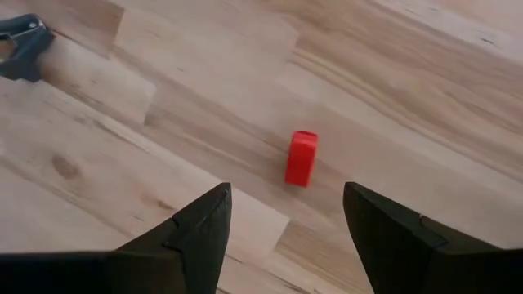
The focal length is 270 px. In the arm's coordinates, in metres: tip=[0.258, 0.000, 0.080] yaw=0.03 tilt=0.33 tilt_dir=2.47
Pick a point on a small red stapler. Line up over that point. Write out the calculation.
Small red stapler: pixel (301, 158)
Spot straight below the gripper: (309, 159)
Offset right in the image ≈ -0.005 m
Offset up in the image ≈ 0.001 m
Image right, in the arm's axes = (cos(yaw), sin(yaw)) = (cos(0.03), sin(0.03)) = (1.000, 0.030)
Image up, in the arm's axes = (-sin(yaw), cos(yaw)) = (-0.030, 1.000)
Move = offset right · image right + offset up · image up = -0.005 · (1.000, 0.030) + 0.001 · (-0.030, 1.000) = (-0.005, 0.001) m
Goal = tip + move = (0.258, 0.000) + (-0.005, 0.001) = (0.253, 0.001) m
Length of the move = √((-0.005)² + 0.001²) = 0.005 m
Already lined up (within 0.02 m)? 0.005 < 0.02, so yes
